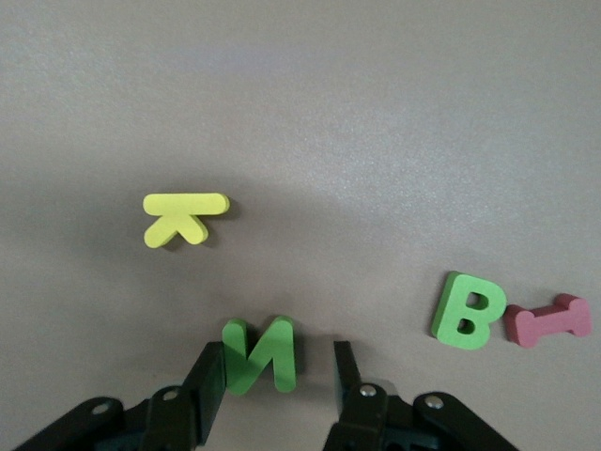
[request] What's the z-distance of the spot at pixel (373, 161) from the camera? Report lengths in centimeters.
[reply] From the viewpoint of this photo, the spot at pixel (373, 161) is 15.3 centimeters away.
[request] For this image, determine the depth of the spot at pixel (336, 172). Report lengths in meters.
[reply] From the viewpoint of this photo, the spot at pixel (336, 172) is 0.153 meters away.
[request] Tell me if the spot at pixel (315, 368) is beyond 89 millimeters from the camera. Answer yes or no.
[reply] Yes.
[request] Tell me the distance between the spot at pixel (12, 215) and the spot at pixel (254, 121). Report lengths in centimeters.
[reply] Taking depth into account, the spot at pixel (12, 215) and the spot at pixel (254, 121) are 11.0 centimeters apart.
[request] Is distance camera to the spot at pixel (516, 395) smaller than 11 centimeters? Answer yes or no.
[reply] No.
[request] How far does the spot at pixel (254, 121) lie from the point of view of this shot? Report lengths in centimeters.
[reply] The spot at pixel (254, 121) has a depth from the camera of 15.1 centimeters.
